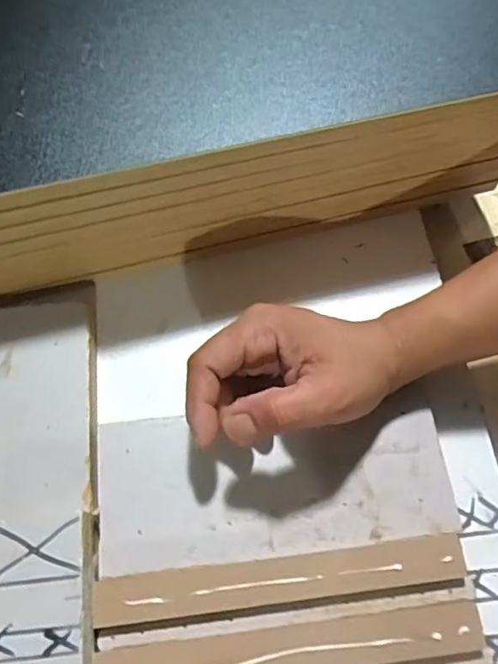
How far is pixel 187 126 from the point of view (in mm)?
303

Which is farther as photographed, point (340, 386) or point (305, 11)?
point (305, 11)

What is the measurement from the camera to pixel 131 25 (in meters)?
0.33

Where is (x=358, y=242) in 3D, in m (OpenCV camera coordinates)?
(0.075, -0.062, 0.389)

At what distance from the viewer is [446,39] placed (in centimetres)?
32.7

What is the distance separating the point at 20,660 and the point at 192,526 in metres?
0.10

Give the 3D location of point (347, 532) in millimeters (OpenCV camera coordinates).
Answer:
(51, 104, 297)

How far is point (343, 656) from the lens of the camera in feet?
0.88

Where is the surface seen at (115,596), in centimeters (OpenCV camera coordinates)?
(-6.5, 12.9, 28.0)

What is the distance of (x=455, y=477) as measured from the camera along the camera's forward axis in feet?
1.07

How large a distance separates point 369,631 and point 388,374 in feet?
0.40

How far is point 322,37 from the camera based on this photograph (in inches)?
12.94

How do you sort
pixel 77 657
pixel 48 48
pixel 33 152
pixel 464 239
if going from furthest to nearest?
1. pixel 464 239
2. pixel 48 48
3. pixel 33 152
4. pixel 77 657

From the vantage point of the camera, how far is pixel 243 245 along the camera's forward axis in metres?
0.38

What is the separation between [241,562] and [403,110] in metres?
0.25

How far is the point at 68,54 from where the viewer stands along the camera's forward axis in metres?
0.33

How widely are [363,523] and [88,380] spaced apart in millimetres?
172

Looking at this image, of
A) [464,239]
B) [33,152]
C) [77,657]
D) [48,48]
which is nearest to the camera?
[77,657]

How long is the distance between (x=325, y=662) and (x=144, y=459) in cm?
13.3

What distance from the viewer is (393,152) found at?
337 mm

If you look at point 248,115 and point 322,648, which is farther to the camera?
point 248,115

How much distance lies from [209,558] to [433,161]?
0.878 ft

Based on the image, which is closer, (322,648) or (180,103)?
(322,648)
